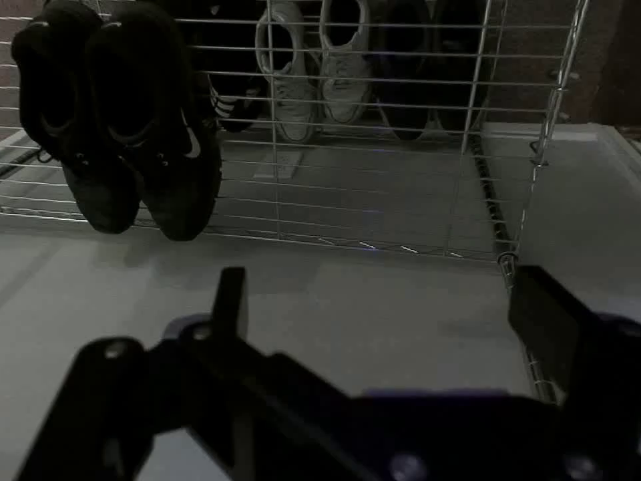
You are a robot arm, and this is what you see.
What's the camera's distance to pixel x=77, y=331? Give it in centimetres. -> 42.6 centimetres
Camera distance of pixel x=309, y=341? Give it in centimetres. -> 42.6 centimetres
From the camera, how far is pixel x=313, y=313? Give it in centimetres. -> 45.4 centimetres
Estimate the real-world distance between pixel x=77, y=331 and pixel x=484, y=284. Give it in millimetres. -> 387 millimetres
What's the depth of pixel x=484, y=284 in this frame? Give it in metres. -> 0.496 metres
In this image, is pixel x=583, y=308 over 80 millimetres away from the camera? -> yes
